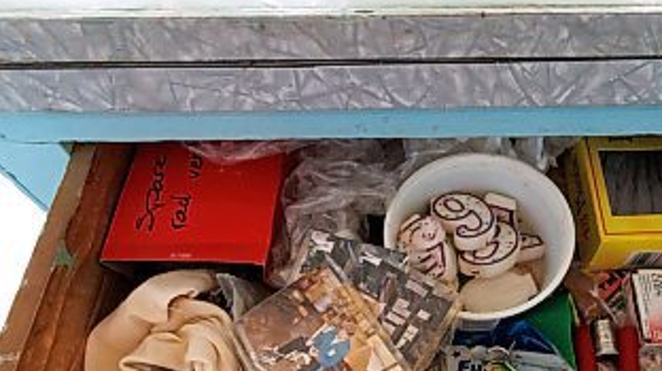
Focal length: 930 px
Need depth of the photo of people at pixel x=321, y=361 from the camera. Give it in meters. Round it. About 0.52 m from the camera.
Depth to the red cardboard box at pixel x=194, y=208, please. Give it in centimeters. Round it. About 57 cm from the camera.
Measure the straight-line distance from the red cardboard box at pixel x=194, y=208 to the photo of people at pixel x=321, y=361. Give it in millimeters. Around 132 mm.
